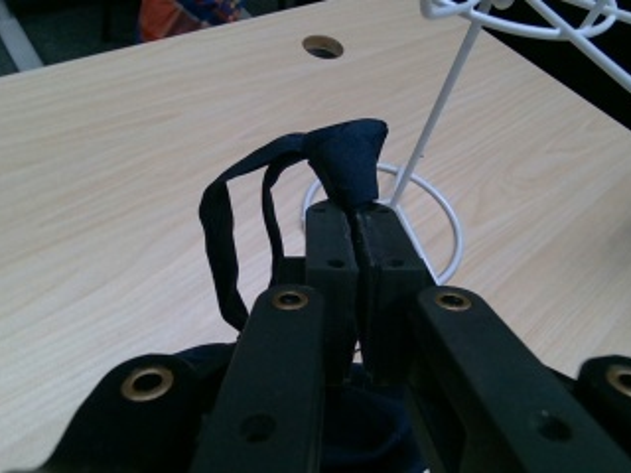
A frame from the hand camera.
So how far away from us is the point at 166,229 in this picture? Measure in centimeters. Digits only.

32.5

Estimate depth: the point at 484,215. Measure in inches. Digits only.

15.4

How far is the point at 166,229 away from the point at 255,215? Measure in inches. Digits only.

2.7

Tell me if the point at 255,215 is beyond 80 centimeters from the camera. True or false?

False

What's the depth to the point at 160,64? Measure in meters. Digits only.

0.434

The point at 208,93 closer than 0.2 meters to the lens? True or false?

False

